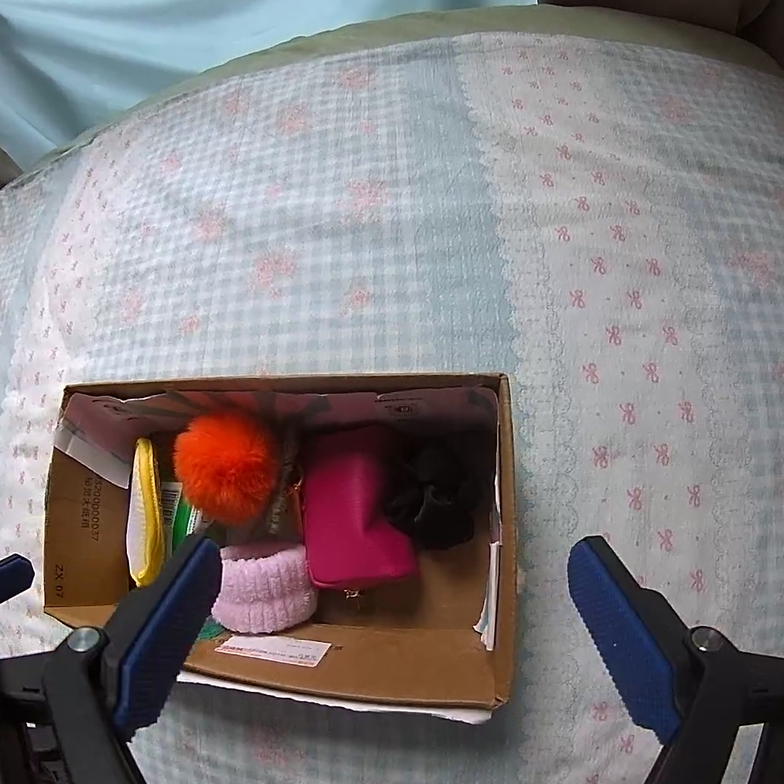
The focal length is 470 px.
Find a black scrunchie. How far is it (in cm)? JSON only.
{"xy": [433, 498], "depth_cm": 26.7}
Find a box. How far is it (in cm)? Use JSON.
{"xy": [429, 644], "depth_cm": 25.6}
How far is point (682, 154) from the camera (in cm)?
33.5
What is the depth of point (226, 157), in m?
0.453
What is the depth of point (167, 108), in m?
0.502
